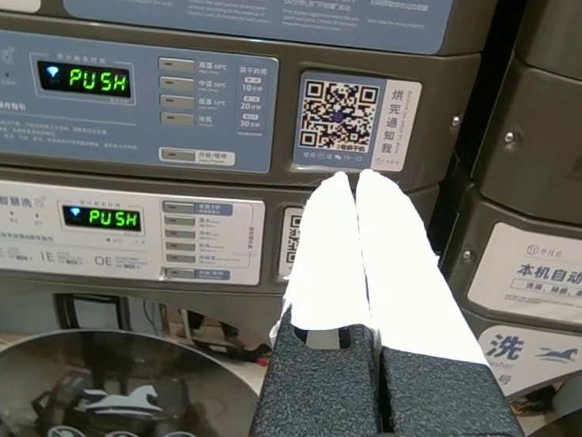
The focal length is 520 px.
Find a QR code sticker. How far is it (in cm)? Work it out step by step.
Location: (340, 116)
Edges: (297, 118), (410, 130)
Apparent span = sqrt((410 - 297)**2 + (130 - 118)**2) = 114 px
Real span ~ 9.9 cm
Distance = focal length * real span / apparent span = 520 * 9.9 / 114 = 45.2 cm
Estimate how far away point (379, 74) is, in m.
0.418
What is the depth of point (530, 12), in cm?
41.8
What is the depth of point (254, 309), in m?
0.562
